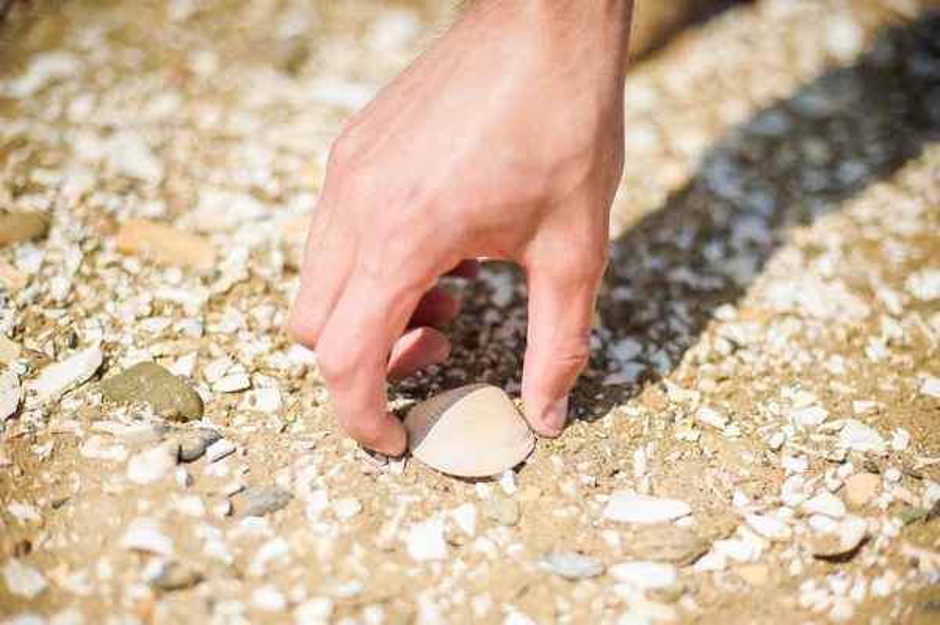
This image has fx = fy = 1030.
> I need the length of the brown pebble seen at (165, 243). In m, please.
Estimated 0.044 metres.
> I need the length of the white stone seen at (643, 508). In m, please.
Estimated 0.030 metres.
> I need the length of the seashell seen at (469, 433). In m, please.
Estimated 0.047 metres.
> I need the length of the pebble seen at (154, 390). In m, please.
Estimated 0.037 metres.
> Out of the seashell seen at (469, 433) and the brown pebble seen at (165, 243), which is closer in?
Looks like the seashell.
